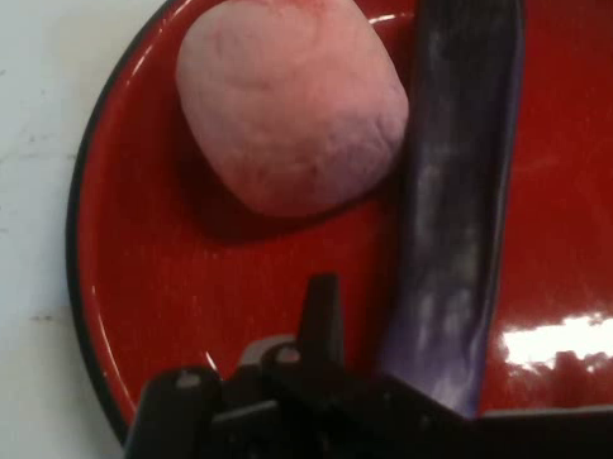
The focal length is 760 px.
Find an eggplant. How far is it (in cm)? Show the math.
Pixel: (469, 60)
Edges: (406, 181), (506, 192)
Size in the image = √((506 - 406)² + (192 - 181)²) = 101 px
Physical size ≈ 3.0 cm
Depth = focal length × physical size / size in the image = 760 × 3.0 / 101 = 22.6 cm
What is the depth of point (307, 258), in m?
0.247
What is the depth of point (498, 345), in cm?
23.7
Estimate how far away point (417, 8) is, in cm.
27.0
